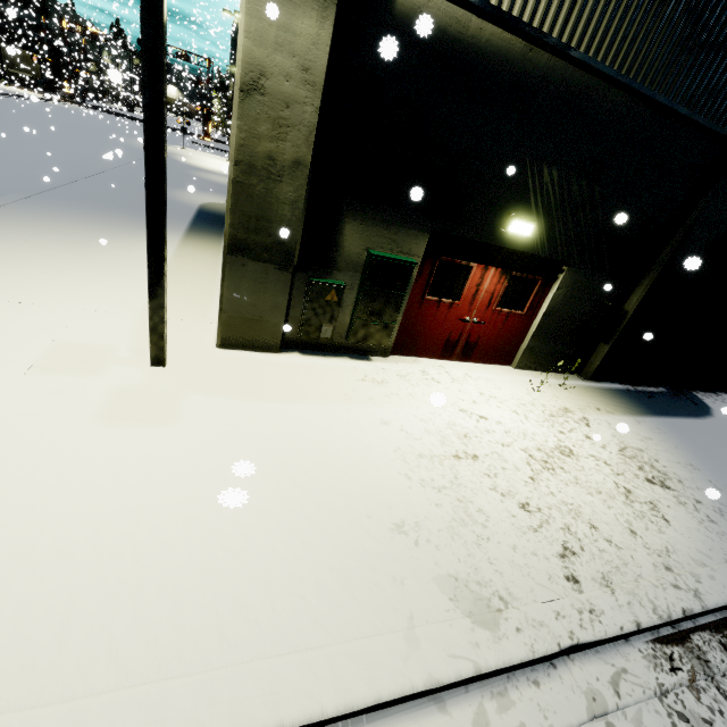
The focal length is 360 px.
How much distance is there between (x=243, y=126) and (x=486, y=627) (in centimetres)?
560

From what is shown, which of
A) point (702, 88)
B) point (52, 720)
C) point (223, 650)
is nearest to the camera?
point (52, 720)

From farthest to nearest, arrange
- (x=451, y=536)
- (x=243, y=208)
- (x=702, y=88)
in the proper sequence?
1. (x=702, y=88)
2. (x=243, y=208)
3. (x=451, y=536)

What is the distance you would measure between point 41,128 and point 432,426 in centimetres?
3088

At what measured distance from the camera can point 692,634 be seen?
12.0 ft

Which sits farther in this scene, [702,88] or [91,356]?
[702,88]

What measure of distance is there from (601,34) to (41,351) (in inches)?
331

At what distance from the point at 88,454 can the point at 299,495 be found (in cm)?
202

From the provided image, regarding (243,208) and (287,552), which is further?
(243,208)

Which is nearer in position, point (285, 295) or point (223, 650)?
point (223, 650)

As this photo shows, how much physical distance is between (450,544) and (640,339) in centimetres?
744

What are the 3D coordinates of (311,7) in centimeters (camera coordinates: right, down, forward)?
(-55, -376, 384)

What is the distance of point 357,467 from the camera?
4.17 m

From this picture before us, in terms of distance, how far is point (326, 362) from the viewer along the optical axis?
6070 millimetres

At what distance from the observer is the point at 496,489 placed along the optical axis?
176 inches

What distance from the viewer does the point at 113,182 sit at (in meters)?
13.6

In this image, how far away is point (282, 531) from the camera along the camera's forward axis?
129 inches

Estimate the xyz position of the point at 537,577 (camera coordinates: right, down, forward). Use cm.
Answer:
(170, 208, 354)

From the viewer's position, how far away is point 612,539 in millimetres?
4250

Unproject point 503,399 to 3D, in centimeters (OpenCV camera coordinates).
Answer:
(254, 65, 657)

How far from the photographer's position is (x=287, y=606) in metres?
2.75

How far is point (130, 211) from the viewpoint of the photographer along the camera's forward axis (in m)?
10.8

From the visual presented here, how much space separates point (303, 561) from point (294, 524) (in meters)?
0.36
